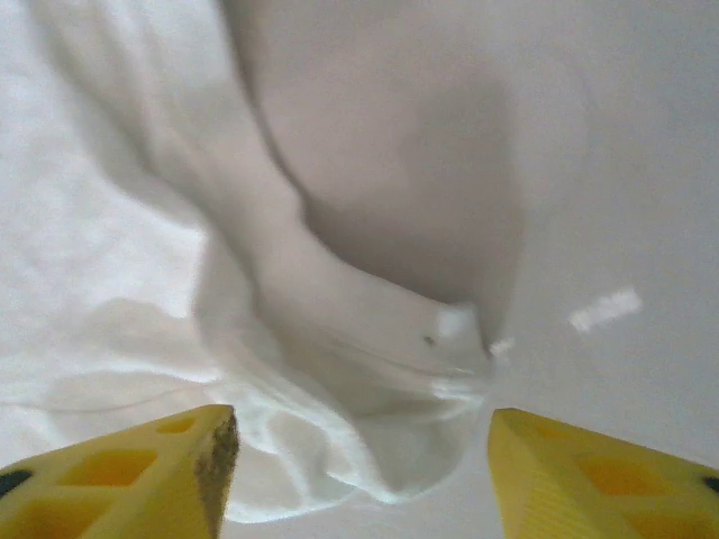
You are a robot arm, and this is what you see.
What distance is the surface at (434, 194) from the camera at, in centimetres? about 13.1 centimetres
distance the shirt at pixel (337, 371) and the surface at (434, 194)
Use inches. about 2.5 inches
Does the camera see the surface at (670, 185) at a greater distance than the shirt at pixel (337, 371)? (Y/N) N
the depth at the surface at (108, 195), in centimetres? about 15.5 centimetres
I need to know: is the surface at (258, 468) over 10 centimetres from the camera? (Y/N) Y
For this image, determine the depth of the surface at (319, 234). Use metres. about 0.142 metres
